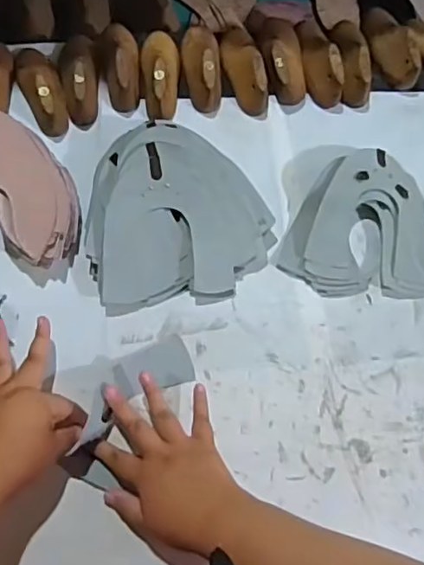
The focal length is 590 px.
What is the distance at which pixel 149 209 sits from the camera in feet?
2.20

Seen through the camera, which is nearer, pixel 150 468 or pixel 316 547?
pixel 316 547

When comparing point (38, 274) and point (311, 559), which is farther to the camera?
point (38, 274)

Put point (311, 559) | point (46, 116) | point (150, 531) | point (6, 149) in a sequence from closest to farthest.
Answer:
point (311, 559) → point (150, 531) → point (6, 149) → point (46, 116)

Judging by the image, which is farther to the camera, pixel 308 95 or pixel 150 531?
pixel 308 95

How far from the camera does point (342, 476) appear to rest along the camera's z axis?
64.3 centimetres

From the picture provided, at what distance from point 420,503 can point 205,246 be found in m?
0.34

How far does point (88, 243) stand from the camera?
66.3 cm

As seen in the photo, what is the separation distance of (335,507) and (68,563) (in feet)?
0.87

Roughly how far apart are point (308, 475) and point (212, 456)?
0.13m

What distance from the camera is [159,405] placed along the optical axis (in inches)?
23.48

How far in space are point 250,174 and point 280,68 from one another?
145mm

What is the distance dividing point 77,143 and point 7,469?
416 millimetres

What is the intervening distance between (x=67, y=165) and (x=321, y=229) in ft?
1.06

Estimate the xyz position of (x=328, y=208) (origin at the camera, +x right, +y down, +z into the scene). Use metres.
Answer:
(0.137, -0.091, 0.717)

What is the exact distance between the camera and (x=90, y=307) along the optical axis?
661 millimetres

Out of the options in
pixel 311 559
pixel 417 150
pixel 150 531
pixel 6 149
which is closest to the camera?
pixel 311 559

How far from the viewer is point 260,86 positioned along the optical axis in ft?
2.45

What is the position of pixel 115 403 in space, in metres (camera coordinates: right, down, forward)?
(-0.098, 0.120, 0.596)

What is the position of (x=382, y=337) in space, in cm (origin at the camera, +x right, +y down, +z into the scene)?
(19.1, 5.9, 70.2)

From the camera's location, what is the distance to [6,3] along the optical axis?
0.88 m

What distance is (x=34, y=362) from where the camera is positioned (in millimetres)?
588

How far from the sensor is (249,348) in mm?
674
